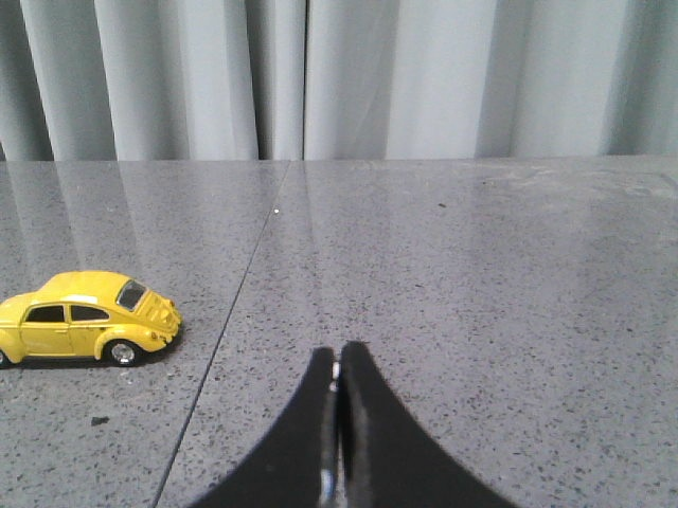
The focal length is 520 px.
Q1. What is the lateral distance, with direction, from the gripper tips to the yellow beetle at x=100, y=314 in centimeters? Use signs: + is right.
A1. -13

Q2. How far ahead along the tool axis is the yellow beetle at x=100, y=314 from the TCP in centimeters?
A2. 14

